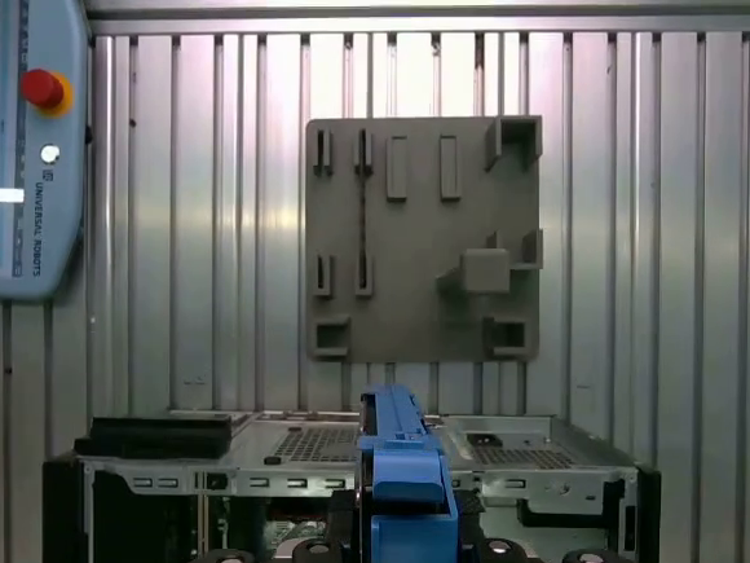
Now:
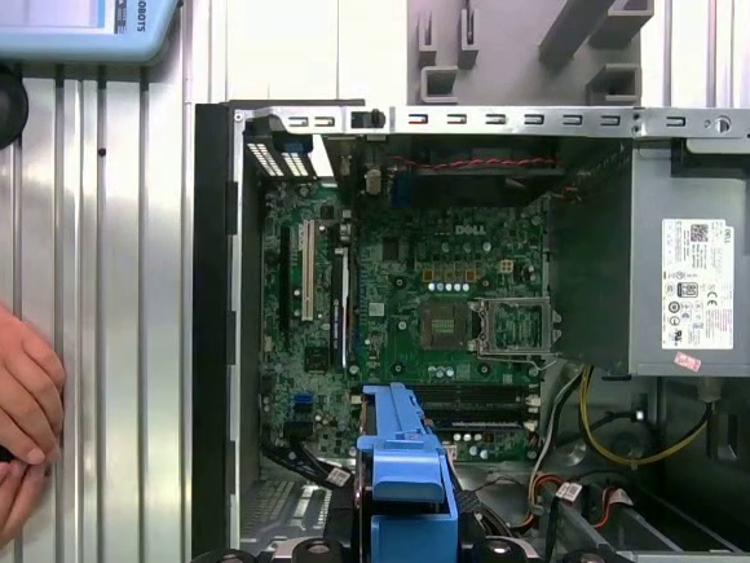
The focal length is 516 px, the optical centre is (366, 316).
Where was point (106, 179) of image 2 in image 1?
[13, 401]
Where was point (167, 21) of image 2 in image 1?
[62, 265]
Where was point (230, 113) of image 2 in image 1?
[79, 467]
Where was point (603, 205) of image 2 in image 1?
hidden
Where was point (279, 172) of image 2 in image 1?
hidden
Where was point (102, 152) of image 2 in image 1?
[9, 370]
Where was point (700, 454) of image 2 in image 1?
out of view
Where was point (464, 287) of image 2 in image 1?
hidden
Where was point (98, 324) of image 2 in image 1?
[5, 544]
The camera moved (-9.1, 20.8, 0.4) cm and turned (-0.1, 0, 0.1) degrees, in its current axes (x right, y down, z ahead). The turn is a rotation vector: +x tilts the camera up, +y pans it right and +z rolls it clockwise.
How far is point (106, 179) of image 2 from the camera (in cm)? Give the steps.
In image 1: (13, 401)
Lens distortion: small
Corrected for the turn = (13, 401) rotated by (0.1, 0, -0.1) degrees = (13, 401)
Shift in y = 401 - 179 = 222 px
Pixels from centre = 401 - 316 = 85 px
Depth = (focal length · move down - pixels from centre · move ahead) / shift = (516 · 20.8 - 85 · 0.4) / 222 = (10732.8 - 34) / 222 = 10698.8 / 222 = 48.2 cm
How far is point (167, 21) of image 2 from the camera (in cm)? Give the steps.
In image 1: (62, 265)
Lens distortion: small
Corrected for the turn = (62, 265) rotated by (0.1, 0, -0.1) degrees = (62, 265)
Shift in y = 265 - 21 = 244 px
Pixels from centre = 265 - 316 = -51 px
Depth = (focal length · move down - pixels from centre · move ahead) / shift = (516 · 20.8 - (-51) · 0.4) / 244 = (10732.8 - (-20.4)) / 244 = 10753.2 / 244 = 44.1 cm
